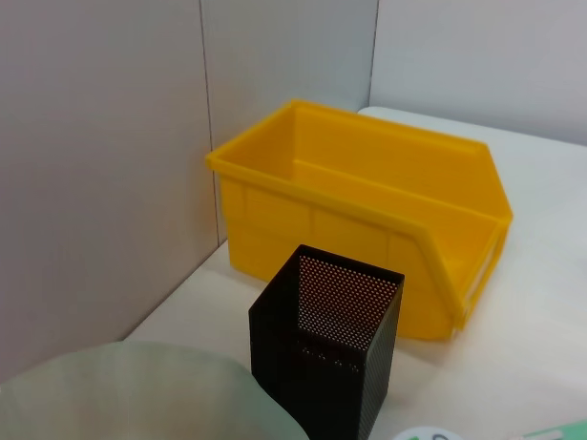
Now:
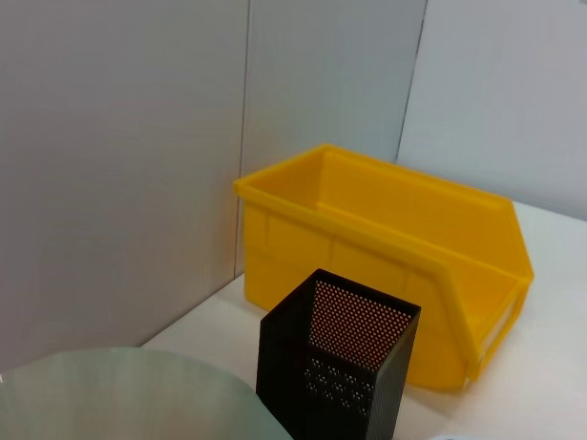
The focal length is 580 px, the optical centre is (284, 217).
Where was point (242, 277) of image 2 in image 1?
[226, 245]
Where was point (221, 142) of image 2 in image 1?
[188, 116]
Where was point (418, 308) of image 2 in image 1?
[402, 276]
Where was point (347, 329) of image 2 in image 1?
[335, 300]
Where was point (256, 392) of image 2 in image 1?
[252, 373]
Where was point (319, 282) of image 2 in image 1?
[302, 257]
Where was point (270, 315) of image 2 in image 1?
[257, 304]
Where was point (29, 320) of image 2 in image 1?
[17, 329]
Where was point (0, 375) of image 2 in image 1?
out of view
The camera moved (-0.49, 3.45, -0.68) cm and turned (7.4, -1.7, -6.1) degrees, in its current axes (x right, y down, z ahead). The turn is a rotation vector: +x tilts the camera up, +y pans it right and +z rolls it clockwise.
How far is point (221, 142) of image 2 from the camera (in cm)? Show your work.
Match in image 1: (188, 116)
Lens distortion: small
Without the rotation = (188, 116) rotated by (-7.4, 1.7, 6.1) degrees = (214, 184)
Disparity in y = 184 − 142 = 42 px
Pixels from centre = 184 − 217 = -33 px
Depth = (focal length × move down − pixels from centre × move ahead) ÷ disparity = (580 × 3.45 − (-33) × (-0.68)) ÷ 42 = (2001 − 22.44) ÷ 42 = 1978.56 ÷ 42 = 47.1 cm
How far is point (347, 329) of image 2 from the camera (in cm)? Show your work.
Match in image 1: (335, 300)
Lens distortion: small
Without the rotation = (335, 300) rotated by (-7.4, 1.7, 6.1) degrees = (341, 385)
Disparity in y = 385 − 329 = 56 px
Pixels from centre = 385 − 217 = 168 px
Depth = (focal length × move down − pixels from centre × move ahead) ÷ disparity = (580 × 3.45 − 168 × (-0.68)) ÷ 56 = (2001 − (-114.24)) ÷ 56 = 2115.24 ÷ 56 = 37.8 cm
